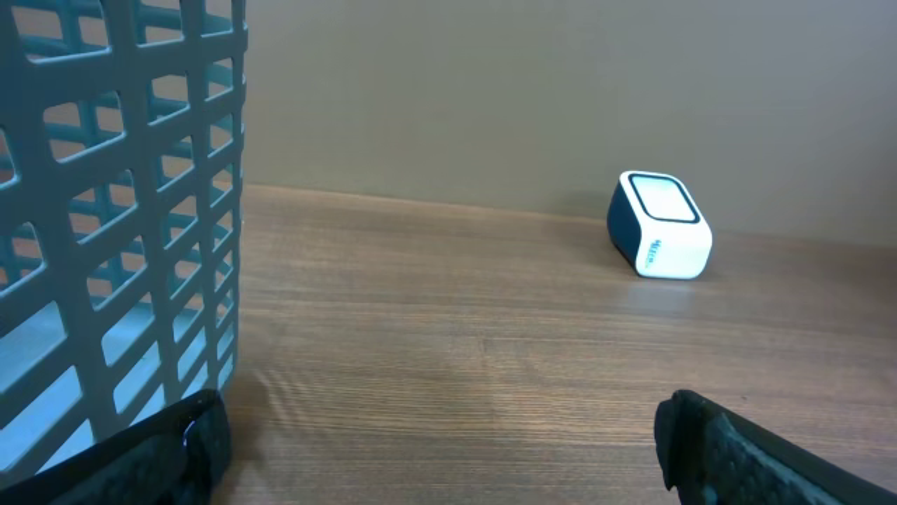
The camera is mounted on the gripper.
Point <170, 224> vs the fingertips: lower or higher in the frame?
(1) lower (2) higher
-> 2
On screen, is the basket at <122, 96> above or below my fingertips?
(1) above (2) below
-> 1
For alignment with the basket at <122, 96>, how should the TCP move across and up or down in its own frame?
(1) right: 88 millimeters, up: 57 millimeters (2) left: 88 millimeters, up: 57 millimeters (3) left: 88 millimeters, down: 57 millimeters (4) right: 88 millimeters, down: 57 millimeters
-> 2
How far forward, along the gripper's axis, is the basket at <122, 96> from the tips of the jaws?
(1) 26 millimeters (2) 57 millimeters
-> 2
